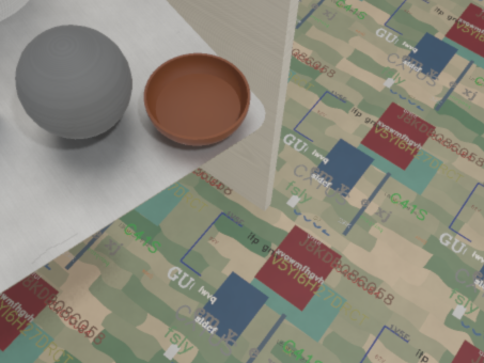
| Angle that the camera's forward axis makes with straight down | 29° |
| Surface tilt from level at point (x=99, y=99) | 65° |
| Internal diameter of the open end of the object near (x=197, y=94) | 6.3 cm |
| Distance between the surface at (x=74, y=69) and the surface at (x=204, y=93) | 9.4 cm |
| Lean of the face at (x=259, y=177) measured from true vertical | 0° |
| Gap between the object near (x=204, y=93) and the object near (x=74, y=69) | 0.8 cm |
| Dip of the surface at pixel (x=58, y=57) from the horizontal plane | 12° |
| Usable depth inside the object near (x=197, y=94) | 1.3 cm |
